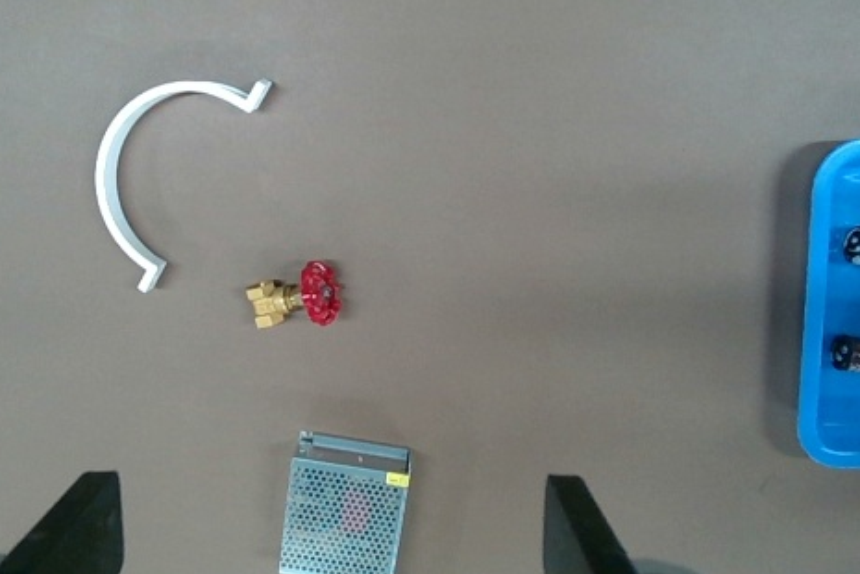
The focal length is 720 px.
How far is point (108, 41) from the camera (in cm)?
58.0
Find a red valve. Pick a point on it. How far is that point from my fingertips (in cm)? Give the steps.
Where the fingertips would meet: at (332, 514), depth ≈ 16.4 cm
Red valve: at (320, 282), depth ≈ 56.8 cm
Forward = object depth - fingertip depth = 56.8 - 16.4 = 40.4 cm
Right of the fingertips ≈ -3.5 cm
Down from the fingertips ≈ -3.1 cm
Total distance = √(forward² + right² + down²) = √(40.4² + (-3.5)² + (-3.1)²) = 40.7 cm
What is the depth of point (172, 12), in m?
0.573
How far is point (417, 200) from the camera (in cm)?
58.8
